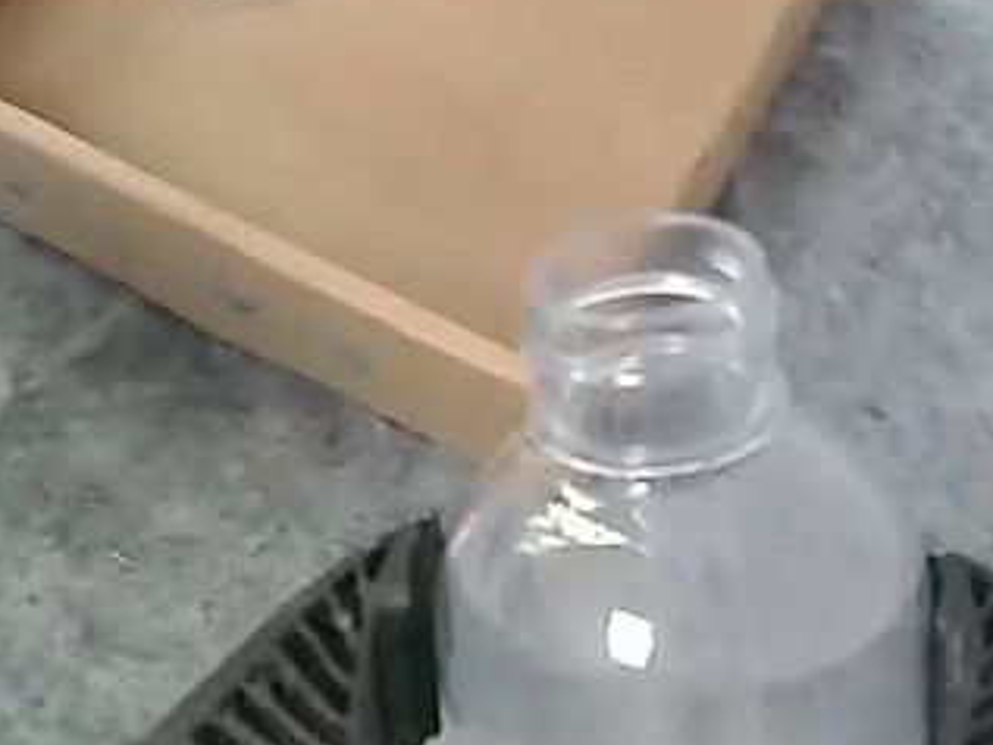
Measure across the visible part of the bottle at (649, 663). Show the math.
True span ≈ 4.4 cm
Edges: (443, 668), (925, 658)
Span in the image = sqrt((925 - 443)^2 + (668 - 658)^2) = 482 px
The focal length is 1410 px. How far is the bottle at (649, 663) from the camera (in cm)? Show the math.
Distance = focal length * true span / span in the image = 1410 * 4.4 / 482 = 12.9 cm
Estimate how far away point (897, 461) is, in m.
0.28
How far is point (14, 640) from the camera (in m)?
0.25
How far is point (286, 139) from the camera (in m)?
0.30
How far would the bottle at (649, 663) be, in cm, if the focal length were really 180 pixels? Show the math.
Distance = focal length * true span / span in the image = 180 * 4.4 / 482 = 1.6 cm
